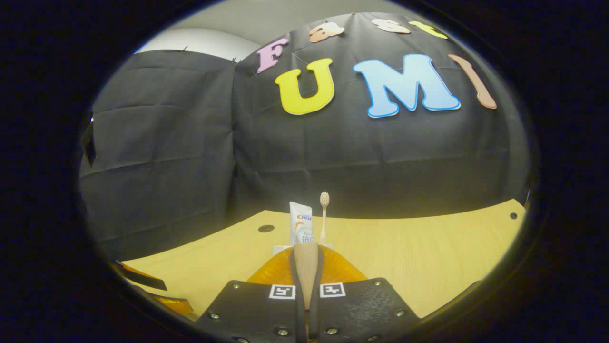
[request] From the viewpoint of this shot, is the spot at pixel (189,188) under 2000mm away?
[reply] Yes
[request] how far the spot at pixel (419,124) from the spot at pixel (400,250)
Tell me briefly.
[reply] Estimated: 411mm.
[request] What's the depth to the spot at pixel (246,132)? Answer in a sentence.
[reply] It's roughly 775mm from the lens.
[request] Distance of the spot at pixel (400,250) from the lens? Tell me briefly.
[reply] Approximately 248mm.
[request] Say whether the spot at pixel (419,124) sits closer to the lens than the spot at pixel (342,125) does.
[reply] Yes
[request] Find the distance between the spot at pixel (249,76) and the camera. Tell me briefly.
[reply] Somewhere near 688mm.
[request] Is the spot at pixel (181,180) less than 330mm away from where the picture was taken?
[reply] No
